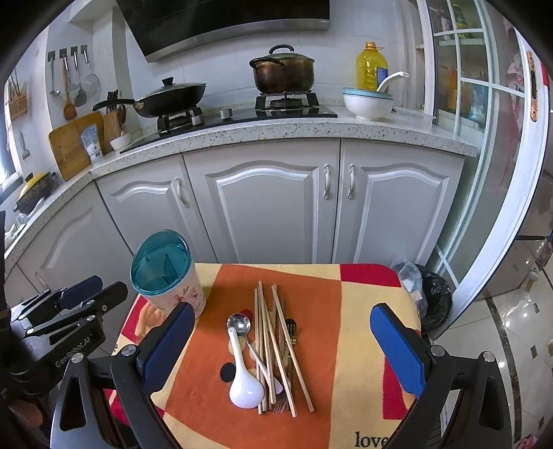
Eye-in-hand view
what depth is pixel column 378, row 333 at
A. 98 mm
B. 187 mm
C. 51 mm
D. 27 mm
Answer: A. 98 mm
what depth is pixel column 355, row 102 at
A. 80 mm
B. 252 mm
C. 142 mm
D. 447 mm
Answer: D. 447 mm
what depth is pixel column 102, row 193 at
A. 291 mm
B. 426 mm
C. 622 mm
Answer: C. 622 mm
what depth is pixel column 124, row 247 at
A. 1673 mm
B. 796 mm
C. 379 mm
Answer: B. 796 mm
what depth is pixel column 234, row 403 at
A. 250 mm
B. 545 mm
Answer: A. 250 mm
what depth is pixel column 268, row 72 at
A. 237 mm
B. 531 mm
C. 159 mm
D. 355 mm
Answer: B. 531 mm
